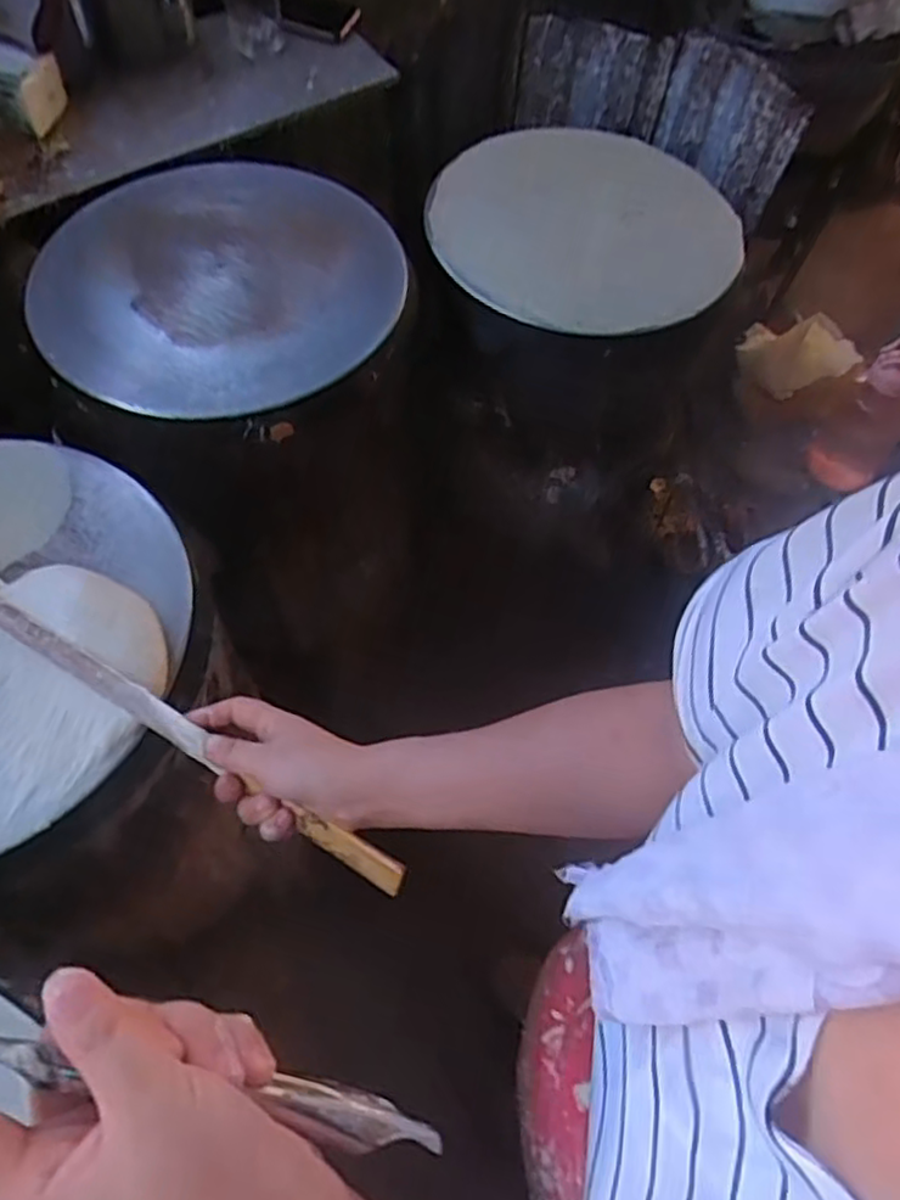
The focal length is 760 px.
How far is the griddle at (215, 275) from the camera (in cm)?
74.7
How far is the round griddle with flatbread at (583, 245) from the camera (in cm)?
86.1
